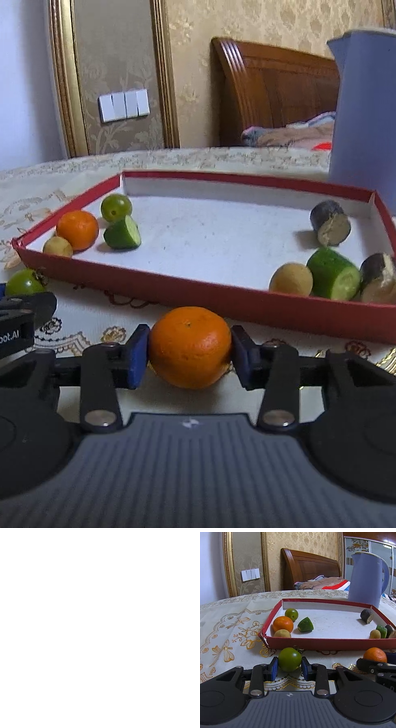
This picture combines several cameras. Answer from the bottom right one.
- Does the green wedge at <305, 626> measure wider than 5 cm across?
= no
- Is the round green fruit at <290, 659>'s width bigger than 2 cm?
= yes
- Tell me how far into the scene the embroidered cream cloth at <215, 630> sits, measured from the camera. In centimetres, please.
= 27.0
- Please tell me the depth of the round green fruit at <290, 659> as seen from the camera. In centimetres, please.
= 13.9
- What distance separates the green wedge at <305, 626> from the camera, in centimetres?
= 23.5
